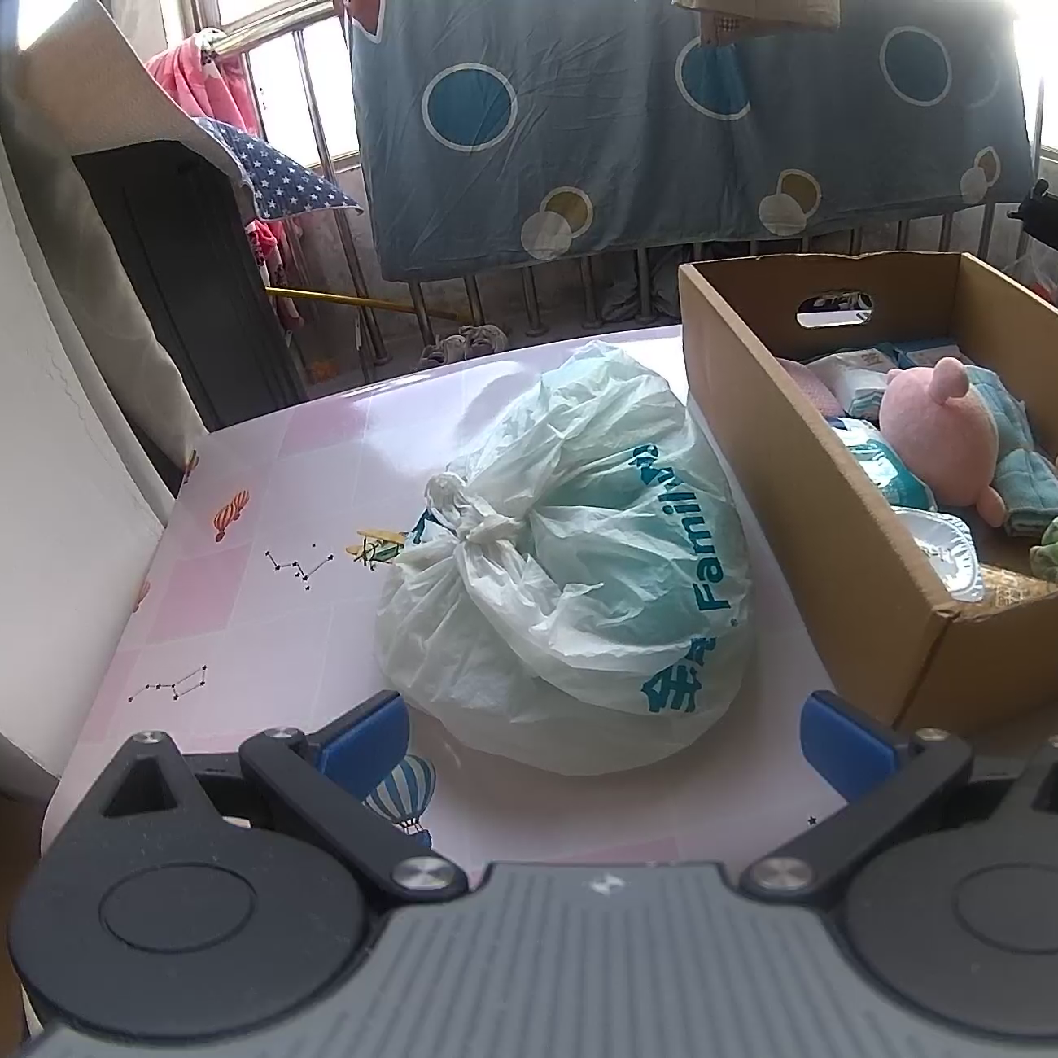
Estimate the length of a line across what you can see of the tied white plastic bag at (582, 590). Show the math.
Physical size ≈ 19.7 cm
Edge pixels: (442, 723), (718, 463)
Size in pixels = √((718 − 442)² + (723 − 463)²) = 379 px
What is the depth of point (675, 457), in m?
0.308
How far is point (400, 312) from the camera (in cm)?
147.8
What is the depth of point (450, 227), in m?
1.273
